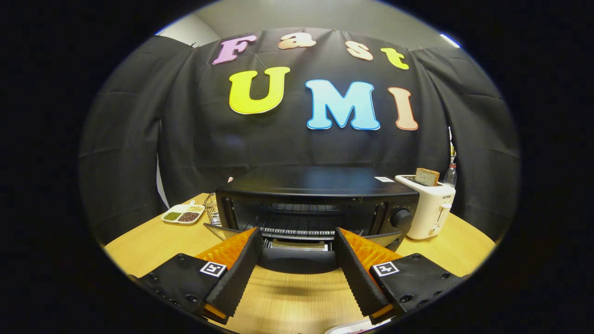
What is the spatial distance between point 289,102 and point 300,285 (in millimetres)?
720

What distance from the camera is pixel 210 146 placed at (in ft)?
2.065

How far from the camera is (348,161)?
663 millimetres

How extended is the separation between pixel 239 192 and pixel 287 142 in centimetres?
47.7

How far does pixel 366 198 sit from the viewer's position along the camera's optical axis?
18.9 cm

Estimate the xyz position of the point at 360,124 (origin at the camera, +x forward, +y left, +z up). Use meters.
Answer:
(0.633, -0.277, 0.258)

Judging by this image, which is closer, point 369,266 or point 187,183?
point 369,266

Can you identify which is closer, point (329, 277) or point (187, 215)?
point (329, 277)

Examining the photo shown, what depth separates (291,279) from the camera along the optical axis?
0.206 metres

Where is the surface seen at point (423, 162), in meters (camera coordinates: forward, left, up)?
(0.667, -0.707, 0.073)

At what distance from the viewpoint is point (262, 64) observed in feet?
1.879

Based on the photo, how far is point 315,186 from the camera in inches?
9.04

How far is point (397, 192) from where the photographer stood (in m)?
0.190

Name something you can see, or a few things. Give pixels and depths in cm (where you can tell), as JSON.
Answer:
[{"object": "white toaster", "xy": [429, 211]}, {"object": "wire rack", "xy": [297, 229]}, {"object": "control knob", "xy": [399, 218], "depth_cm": 18.1}, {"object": "wooden table", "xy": [153, 246]}, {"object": "toaster oven door", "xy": [300, 261]}]

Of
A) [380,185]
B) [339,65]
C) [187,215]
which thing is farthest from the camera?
[339,65]

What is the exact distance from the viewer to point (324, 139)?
64.5 cm

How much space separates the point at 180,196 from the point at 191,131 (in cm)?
40.9

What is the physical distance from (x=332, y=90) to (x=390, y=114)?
324 mm
